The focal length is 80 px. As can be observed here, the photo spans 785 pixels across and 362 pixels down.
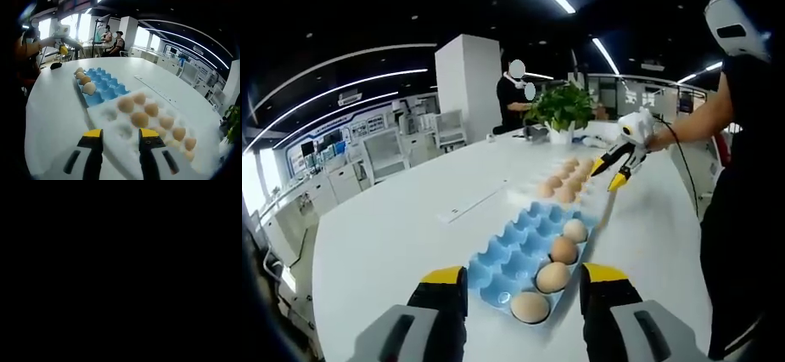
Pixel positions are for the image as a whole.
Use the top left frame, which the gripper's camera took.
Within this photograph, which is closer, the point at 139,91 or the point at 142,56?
the point at 139,91

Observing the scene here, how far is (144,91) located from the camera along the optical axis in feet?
0.89

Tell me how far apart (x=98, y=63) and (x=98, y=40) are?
139.4 cm

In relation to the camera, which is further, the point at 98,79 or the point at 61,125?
the point at 98,79

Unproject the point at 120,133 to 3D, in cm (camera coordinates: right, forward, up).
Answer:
(0.0, 14.1, -8.1)

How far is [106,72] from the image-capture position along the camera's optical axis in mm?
425

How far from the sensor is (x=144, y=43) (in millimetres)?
4969

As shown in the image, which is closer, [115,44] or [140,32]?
[115,44]

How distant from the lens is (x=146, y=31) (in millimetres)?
4477

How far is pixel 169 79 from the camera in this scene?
1.817 feet

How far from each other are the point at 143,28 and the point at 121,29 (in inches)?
86.41

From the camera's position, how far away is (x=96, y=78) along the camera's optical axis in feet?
0.97

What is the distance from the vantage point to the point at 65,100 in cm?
21.3

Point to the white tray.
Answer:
[112, 112]

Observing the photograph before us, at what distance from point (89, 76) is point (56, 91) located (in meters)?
0.16

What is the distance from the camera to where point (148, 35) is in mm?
4763

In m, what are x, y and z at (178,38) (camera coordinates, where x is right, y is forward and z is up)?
(4.415, 3.723, 4.096)

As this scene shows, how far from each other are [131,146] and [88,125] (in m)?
0.11
